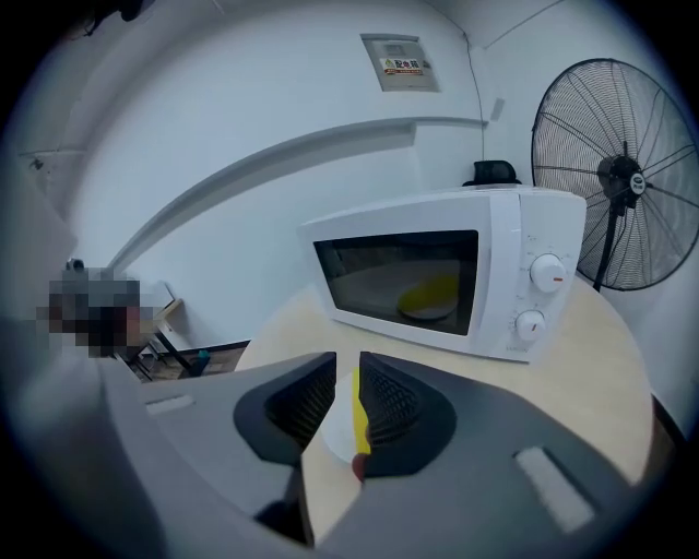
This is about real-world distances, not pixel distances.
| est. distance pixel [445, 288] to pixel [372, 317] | 15.6 centimetres |
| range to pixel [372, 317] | 32.1 centimetres |
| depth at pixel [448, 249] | 18.1 centimetres |
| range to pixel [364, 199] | 108.8 centimetres |
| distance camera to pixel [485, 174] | 84.5 centimetres |
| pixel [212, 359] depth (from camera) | 140.3 centimetres |
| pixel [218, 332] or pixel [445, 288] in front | pixel [445, 288] |
